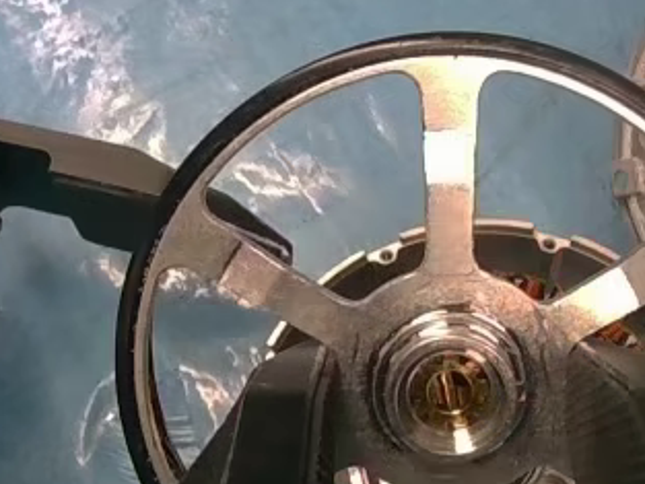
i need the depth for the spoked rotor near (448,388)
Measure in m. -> 0.096
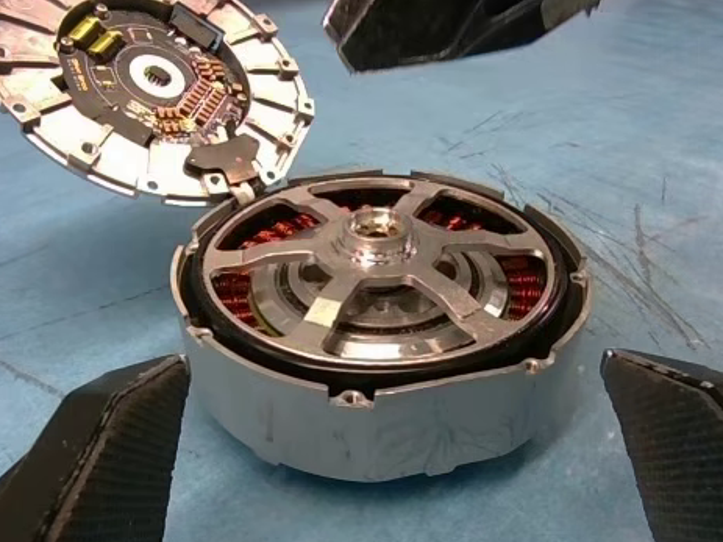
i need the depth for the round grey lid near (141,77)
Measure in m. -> 0.176
